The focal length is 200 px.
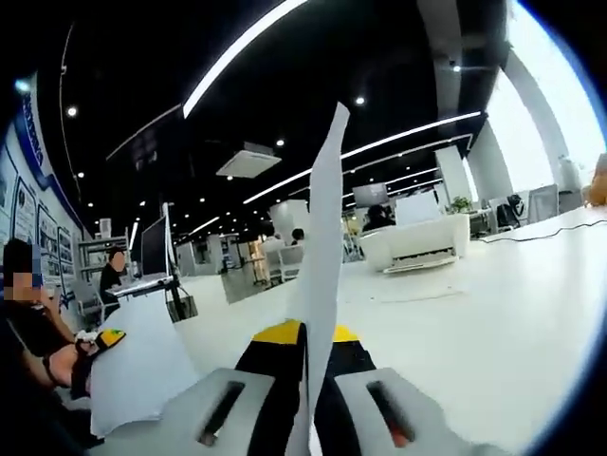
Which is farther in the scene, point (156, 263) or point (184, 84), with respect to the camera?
point (184, 84)

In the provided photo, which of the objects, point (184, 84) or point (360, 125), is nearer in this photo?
point (184, 84)

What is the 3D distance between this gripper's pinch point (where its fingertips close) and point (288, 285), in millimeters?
753

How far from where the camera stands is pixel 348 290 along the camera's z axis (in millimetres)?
579

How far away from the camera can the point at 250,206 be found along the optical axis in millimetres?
5186

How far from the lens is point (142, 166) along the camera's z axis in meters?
0.632

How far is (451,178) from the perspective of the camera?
4.056m

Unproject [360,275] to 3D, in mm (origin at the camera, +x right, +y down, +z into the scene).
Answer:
(215, 170, 723)

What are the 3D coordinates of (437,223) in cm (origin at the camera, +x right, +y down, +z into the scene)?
(44.6, -2.4, 56.1)

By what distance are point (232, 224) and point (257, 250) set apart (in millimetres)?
926

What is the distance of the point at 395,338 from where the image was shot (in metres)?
0.248

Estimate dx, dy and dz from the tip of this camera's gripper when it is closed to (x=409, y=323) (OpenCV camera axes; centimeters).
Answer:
(16.7, 10.2, 15.2)

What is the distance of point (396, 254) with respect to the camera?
2.243ft

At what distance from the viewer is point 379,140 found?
3580mm

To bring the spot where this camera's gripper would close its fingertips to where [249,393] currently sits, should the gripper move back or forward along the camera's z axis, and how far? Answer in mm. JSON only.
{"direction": "back", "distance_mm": 80}

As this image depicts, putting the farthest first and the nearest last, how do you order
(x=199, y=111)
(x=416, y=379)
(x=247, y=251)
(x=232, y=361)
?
1. (x=247, y=251)
2. (x=199, y=111)
3. (x=232, y=361)
4. (x=416, y=379)

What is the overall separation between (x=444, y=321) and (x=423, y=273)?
1.043 feet

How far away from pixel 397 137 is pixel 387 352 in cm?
414.9

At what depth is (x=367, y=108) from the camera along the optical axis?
277.3 centimetres

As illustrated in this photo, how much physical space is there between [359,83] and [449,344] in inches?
119.72

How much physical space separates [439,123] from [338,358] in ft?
14.161

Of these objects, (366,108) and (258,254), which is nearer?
(366,108)

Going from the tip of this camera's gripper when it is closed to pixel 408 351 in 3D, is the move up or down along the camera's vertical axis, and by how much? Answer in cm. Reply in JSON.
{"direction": "down", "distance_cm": 10.6}

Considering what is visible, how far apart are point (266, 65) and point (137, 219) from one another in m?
5.088

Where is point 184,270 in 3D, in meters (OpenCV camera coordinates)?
(-2.376, 0.782, 3.414)

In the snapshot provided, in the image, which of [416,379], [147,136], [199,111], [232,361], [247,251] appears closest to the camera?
[416,379]

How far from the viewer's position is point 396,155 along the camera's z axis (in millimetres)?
4448
